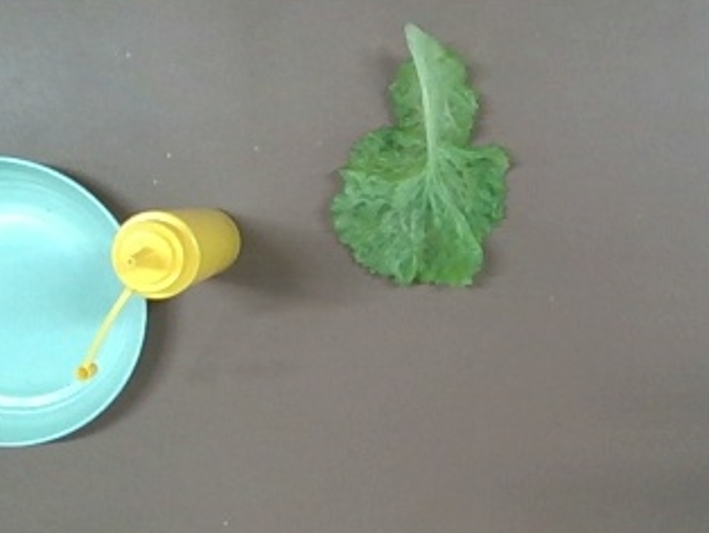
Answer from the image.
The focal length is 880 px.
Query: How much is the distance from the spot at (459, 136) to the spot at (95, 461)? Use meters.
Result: 0.349 m.
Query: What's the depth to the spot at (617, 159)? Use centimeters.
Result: 60.0 cm.
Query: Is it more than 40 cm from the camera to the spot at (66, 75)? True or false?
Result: True.
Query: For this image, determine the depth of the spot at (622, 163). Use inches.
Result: 23.6 in.
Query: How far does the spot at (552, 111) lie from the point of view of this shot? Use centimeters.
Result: 60.0 cm.
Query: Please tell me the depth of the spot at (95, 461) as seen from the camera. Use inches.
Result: 25.4 in.
